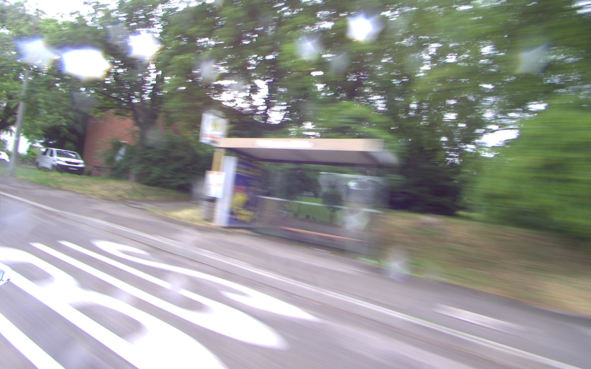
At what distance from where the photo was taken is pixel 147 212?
1106cm

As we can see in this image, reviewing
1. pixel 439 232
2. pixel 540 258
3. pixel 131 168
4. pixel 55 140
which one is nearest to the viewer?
pixel 540 258

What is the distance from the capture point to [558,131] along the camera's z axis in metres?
5.14

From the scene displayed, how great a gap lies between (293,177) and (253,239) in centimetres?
209

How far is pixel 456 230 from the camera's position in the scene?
834cm

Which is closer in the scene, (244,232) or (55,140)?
(244,232)

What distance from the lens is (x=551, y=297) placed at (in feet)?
18.5

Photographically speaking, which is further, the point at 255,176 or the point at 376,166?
the point at 255,176

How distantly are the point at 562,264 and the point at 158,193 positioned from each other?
16544 millimetres

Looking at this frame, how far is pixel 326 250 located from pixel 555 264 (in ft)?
16.6

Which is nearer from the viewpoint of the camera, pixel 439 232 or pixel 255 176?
pixel 439 232

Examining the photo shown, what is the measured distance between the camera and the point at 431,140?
1358 cm

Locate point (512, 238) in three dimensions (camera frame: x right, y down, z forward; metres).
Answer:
(5.52, 1.13, 7.77)

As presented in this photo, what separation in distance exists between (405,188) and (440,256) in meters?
9.10

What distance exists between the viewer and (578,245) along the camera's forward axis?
7245 mm

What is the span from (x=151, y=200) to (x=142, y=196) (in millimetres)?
639

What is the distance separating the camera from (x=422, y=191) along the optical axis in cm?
1694

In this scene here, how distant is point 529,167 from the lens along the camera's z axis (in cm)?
519

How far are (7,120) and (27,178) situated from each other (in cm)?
1461

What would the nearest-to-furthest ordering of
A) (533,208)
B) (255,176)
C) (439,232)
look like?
(533,208) → (439,232) → (255,176)

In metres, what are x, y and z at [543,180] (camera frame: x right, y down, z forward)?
(4.25, -0.21, 5.24)

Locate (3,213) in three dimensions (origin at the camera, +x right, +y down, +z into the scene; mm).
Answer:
(-7610, 516, 7872)

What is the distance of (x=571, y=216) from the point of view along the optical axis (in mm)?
5080
